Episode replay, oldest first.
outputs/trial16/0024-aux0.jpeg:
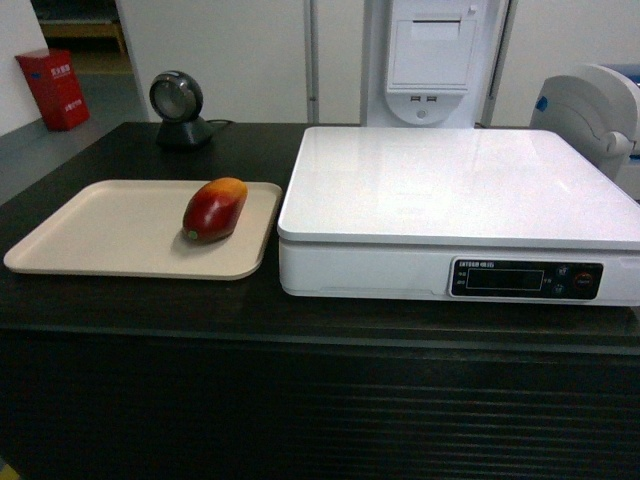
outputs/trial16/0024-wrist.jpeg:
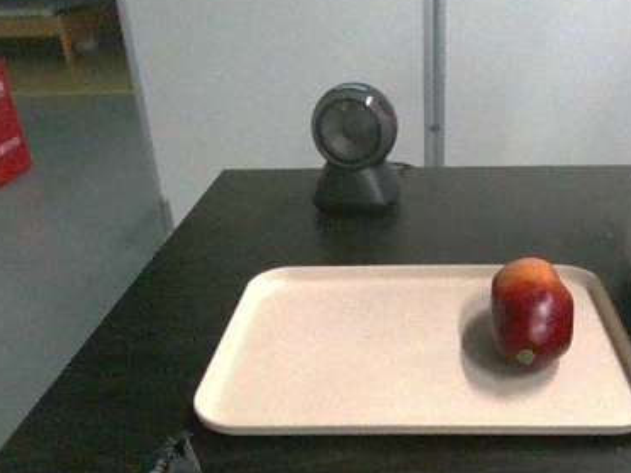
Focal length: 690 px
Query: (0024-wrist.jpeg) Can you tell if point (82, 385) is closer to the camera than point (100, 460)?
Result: no
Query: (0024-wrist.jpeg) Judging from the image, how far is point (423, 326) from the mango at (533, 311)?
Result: 10.9 centimetres
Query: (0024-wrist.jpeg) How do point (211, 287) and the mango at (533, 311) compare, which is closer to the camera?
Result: the mango at (533, 311)
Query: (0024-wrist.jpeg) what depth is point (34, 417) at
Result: 47.1 centimetres
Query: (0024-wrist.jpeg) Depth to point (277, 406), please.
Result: 45.6 centimetres
